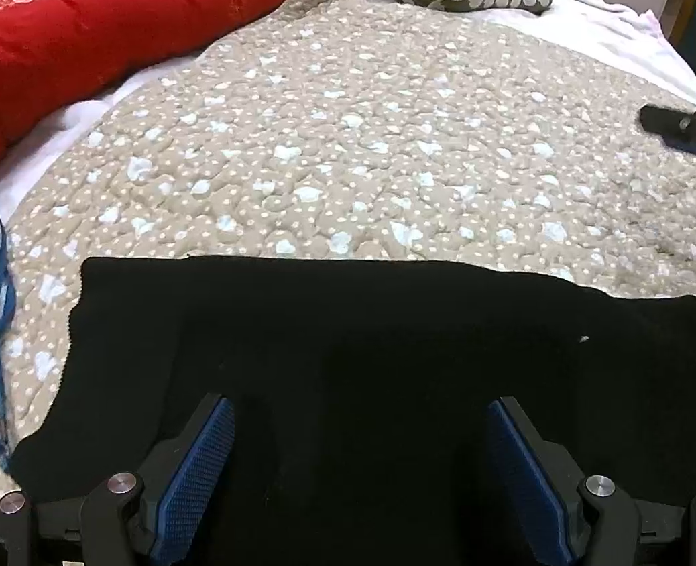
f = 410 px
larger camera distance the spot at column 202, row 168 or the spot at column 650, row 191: spot at column 650, row 191
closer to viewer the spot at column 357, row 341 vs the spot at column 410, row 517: spot at column 410, row 517
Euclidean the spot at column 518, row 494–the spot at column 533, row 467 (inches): 0.4
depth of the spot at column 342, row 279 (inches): 5.9
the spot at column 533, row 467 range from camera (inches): 3.0
